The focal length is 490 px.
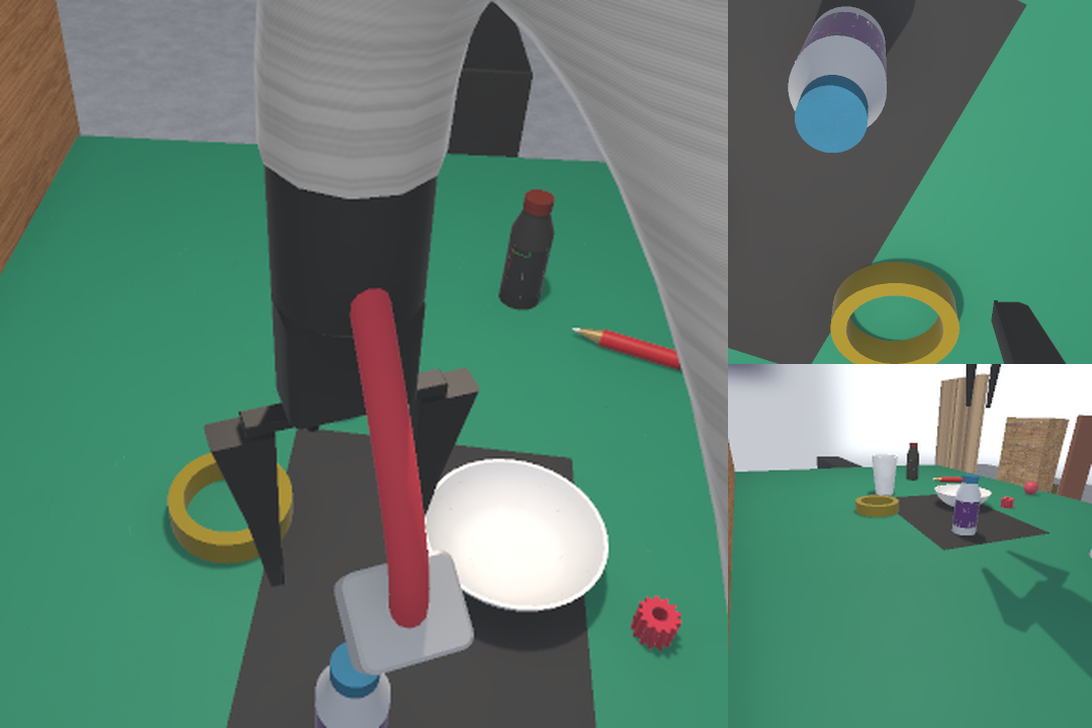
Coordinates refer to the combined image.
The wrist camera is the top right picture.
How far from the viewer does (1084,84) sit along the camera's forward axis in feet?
1.036

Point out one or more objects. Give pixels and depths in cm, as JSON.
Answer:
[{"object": "bottle", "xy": [839, 80], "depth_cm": 19.9}]

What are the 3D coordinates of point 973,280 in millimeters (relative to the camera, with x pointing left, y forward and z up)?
(-50, 395, -78)

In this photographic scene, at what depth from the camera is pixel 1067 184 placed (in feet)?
1.158

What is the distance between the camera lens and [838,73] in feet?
0.676

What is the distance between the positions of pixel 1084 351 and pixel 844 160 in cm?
27.5

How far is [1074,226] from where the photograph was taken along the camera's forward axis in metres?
0.372

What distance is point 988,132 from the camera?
12.95 inches

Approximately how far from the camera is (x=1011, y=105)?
320mm

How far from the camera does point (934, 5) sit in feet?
0.936

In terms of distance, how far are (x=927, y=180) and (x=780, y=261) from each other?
0.437 ft

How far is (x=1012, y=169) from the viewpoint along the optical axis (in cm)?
34.4

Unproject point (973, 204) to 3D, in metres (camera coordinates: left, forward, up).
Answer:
(-0.046, 0.358, -0.016)

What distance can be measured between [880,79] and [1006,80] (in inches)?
4.56
